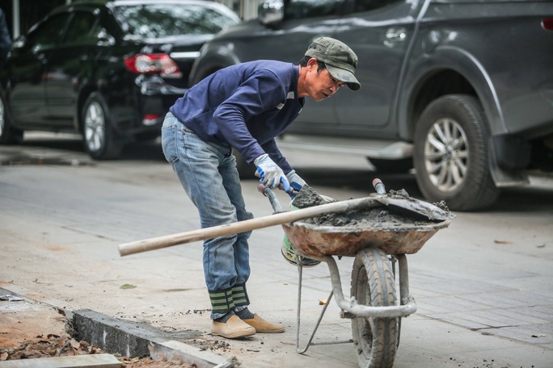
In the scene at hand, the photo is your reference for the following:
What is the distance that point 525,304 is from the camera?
38.1 ft

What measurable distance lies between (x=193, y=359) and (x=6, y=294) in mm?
2586

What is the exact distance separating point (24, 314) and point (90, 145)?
50.2 ft

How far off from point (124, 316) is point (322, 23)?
33.6ft

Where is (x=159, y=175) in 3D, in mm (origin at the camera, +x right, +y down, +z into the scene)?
(-1354, -98, 23250)

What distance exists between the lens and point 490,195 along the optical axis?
17656 mm

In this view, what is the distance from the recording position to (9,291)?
1137 centimetres

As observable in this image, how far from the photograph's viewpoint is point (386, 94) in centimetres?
1891

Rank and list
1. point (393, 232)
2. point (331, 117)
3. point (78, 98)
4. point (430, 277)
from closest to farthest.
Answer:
point (393, 232) → point (430, 277) → point (331, 117) → point (78, 98)

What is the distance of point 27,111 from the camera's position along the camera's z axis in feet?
91.8

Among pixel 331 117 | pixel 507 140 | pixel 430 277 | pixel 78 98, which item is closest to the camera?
pixel 430 277

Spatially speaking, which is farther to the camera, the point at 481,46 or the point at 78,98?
the point at 78,98

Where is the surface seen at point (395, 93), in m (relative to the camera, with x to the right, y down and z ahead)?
(1.12, -0.85, 18.77)

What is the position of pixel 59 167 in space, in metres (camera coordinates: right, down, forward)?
(-2.62, -0.20, 24.22)

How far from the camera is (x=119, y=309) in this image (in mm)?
10891

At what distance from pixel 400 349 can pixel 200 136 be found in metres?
1.48

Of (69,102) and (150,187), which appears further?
(69,102)

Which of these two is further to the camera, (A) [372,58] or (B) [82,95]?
(B) [82,95]

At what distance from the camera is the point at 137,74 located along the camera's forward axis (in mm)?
24047

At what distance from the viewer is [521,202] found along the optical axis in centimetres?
1978

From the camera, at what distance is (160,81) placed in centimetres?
2422

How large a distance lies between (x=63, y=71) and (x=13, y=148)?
3333 mm

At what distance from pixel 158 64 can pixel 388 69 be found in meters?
5.95
